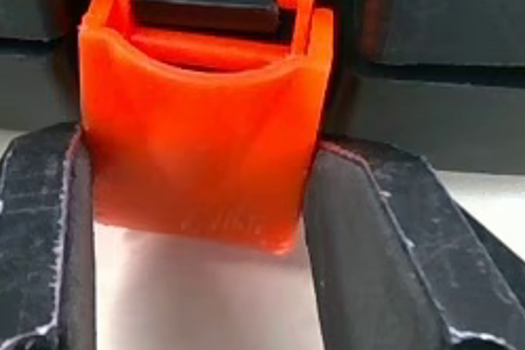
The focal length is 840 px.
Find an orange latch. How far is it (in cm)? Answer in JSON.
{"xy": [201, 123], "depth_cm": 9.3}
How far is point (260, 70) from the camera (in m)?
0.088
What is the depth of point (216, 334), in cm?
11.7
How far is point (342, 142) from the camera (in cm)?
9.7
